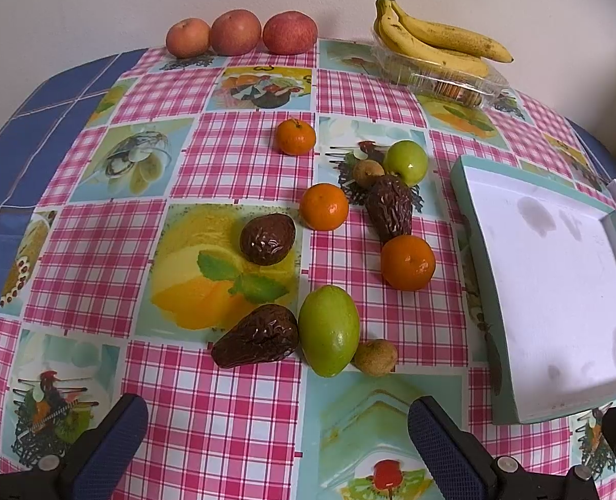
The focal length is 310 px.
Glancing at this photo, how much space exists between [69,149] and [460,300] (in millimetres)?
440

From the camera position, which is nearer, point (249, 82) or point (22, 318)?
point (22, 318)

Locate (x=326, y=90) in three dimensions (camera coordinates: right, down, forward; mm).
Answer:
(25, -190, 338)

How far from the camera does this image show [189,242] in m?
0.227

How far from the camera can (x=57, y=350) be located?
173 mm

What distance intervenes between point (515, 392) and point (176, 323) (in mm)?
257

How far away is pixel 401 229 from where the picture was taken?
0.224 m

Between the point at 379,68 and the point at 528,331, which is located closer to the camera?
the point at 528,331

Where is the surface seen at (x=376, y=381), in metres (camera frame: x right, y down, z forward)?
(0.045, 0.082, 0.185)

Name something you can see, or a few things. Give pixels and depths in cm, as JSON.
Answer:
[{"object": "checked tabletop", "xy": [219, 435], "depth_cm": 15.9}, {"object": "green mango", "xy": [329, 331], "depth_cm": 16.7}]

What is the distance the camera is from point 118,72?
387mm

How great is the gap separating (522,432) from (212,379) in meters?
0.236

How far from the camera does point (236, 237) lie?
23.2 centimetres

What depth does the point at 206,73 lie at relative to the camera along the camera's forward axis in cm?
35.8

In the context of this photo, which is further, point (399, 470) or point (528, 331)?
point (528, 331)

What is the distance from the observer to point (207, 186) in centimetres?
25.6

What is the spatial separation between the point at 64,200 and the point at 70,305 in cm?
12.6

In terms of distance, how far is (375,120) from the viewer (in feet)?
1.024
